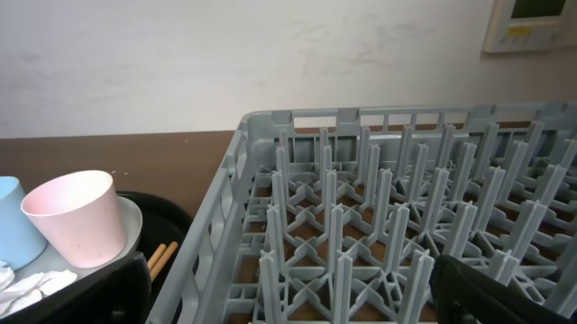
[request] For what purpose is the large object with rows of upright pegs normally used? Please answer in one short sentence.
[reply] It is normally used to hold dishes while they are washed or dried.
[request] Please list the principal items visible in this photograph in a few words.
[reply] Dish rack, two cups, plates, cloth, wooden sticks, wall panel
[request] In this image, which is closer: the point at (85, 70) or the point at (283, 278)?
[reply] The point at (283, 278).
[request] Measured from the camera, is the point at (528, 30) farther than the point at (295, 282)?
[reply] Yes.
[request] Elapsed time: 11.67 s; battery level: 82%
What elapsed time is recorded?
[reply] 11.67 s
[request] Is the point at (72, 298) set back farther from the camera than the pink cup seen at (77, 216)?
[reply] No.
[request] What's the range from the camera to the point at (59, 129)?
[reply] 654 millimeters.
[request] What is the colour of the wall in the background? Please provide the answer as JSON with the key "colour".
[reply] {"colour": "white"}
